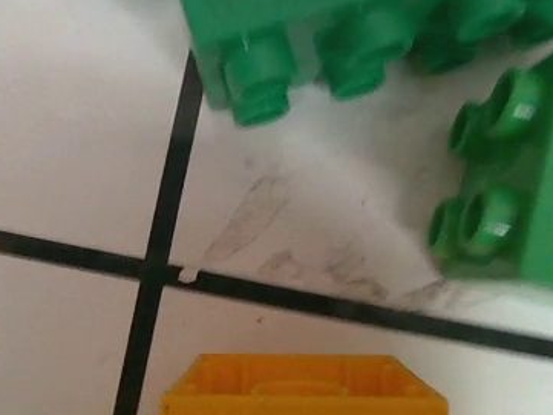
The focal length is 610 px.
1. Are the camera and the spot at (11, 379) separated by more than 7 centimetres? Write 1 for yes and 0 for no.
1
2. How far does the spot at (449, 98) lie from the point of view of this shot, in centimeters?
10.7
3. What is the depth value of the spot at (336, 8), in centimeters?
7.6
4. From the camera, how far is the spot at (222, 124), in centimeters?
10.5
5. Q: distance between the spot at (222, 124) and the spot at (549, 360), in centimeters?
6.9
